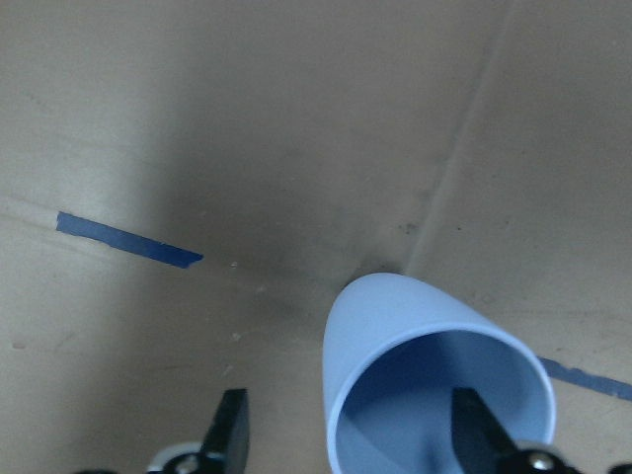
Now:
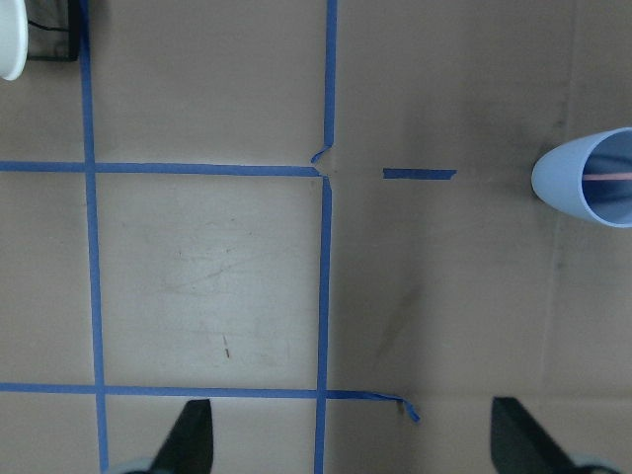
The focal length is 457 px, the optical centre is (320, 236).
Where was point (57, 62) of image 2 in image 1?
out of view
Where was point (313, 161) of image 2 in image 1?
out of view
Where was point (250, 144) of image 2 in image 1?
out of view
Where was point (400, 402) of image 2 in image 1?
out of view
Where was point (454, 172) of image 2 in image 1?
[198, 258]
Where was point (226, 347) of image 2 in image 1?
out of view
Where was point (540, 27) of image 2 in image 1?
[426, 39]
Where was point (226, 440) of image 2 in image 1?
out of view
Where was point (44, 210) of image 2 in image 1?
out of view
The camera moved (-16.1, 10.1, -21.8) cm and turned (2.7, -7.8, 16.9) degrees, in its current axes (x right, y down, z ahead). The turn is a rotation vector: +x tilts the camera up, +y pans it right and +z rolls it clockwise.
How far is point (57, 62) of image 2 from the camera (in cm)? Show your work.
In image 1: out of view, so can't triangulate
Estimated depth ~ 44.7 cm
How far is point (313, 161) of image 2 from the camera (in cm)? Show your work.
In image 1: out of view, so can't triangulate
Estimated depth ~ 45.8 cm
